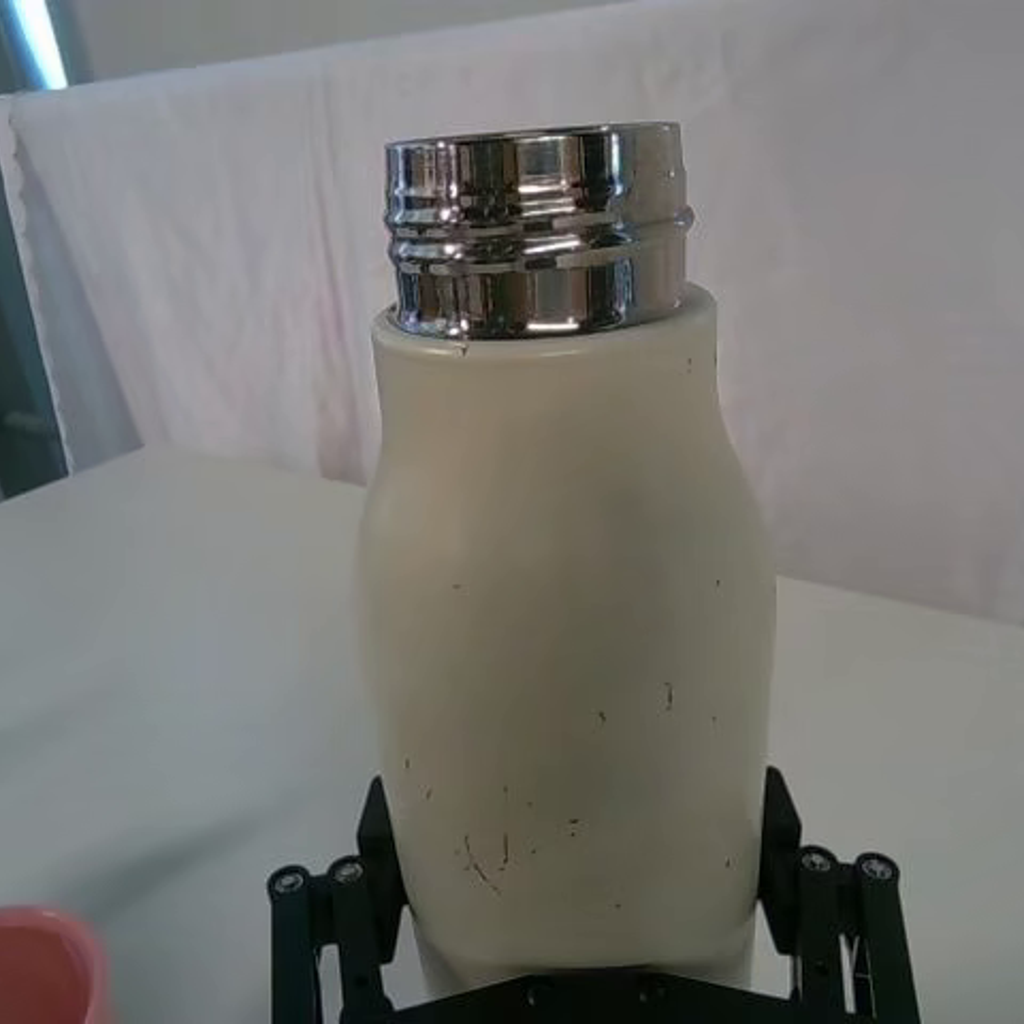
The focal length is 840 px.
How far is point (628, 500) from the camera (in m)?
0.11
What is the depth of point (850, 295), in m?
0.46
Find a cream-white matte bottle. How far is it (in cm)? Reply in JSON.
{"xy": [568, 577], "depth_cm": 11.1}
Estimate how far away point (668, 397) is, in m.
0.11
